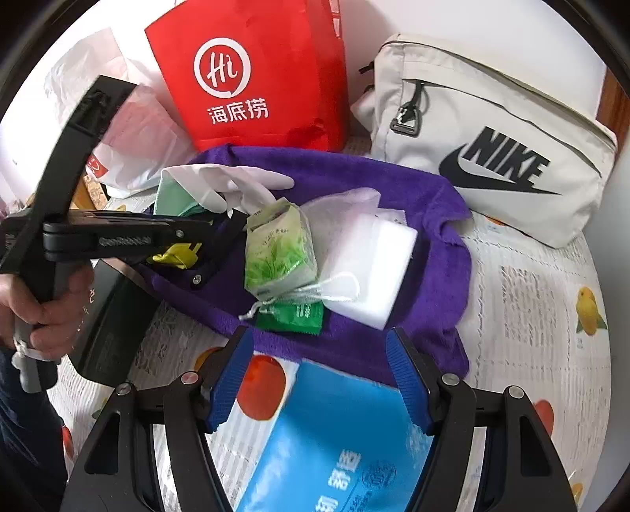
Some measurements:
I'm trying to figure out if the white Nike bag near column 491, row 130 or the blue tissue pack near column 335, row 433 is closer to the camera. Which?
blue tissue pack

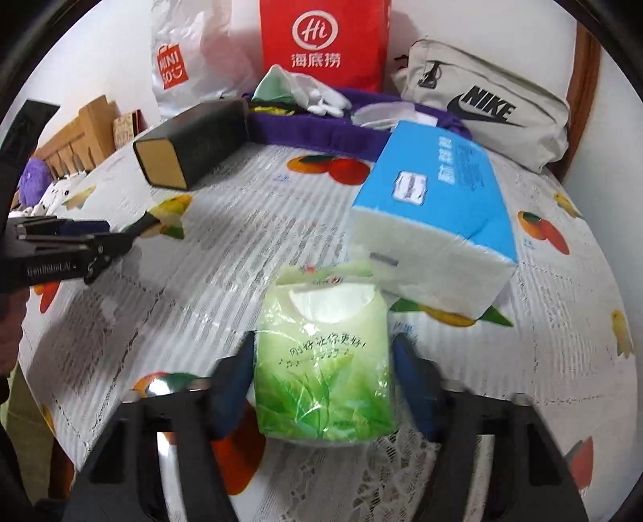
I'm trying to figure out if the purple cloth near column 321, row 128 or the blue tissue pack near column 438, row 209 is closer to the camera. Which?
blue tissue pack

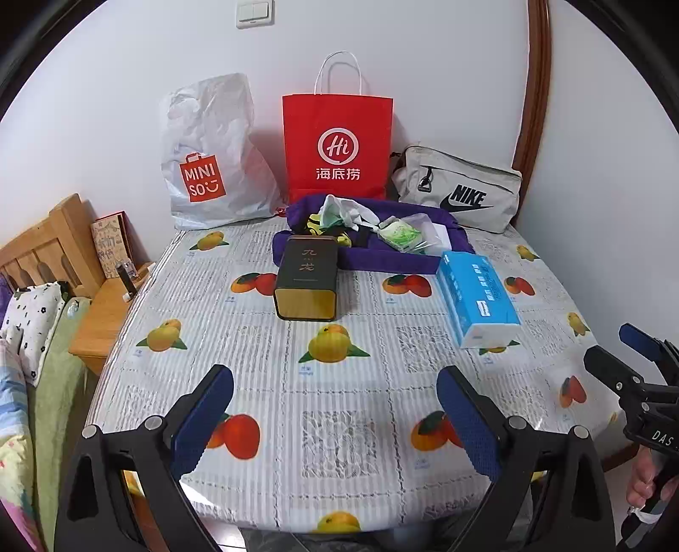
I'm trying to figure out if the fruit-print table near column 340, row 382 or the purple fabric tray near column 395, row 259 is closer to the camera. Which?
fruit-print table

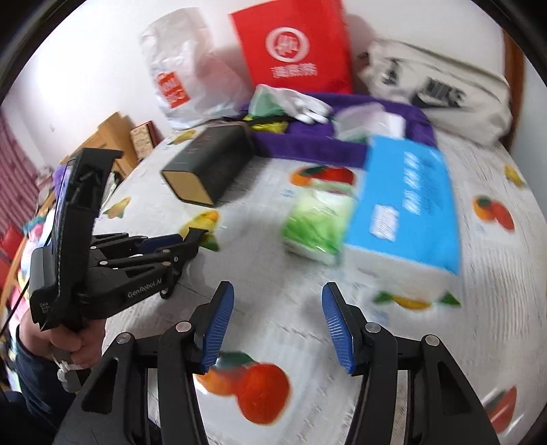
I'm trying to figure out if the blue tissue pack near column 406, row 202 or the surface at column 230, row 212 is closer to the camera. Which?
blue tissue pack near column 406, row 202

